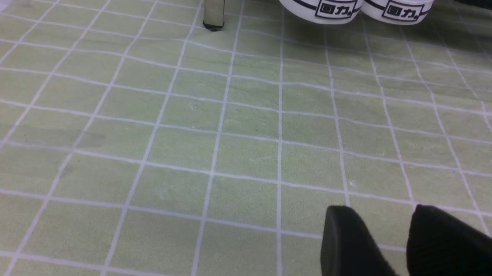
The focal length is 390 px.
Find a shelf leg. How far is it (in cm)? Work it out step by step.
Position in the image: (214, 7)
Edges: (203, 5), (224, 6)
Size in the image = sqrt((224 - 203)^2 + (6 - 5)^2) = 21 px
Real size: about 2.1 cm
Depth = focal length * real size / size in the image = 390 * 2.1 / 21 = 39.0 cm
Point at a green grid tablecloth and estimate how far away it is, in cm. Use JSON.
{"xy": [171, 131], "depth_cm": 29.6}
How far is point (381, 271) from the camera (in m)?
0.087
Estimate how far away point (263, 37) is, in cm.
40.8
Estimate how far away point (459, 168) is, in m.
0.306
